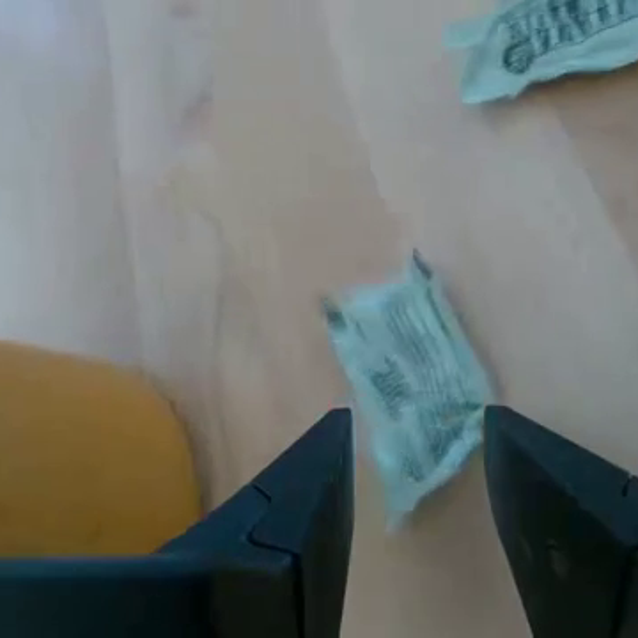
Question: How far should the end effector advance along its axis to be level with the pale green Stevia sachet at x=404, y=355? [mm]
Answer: 30 mm

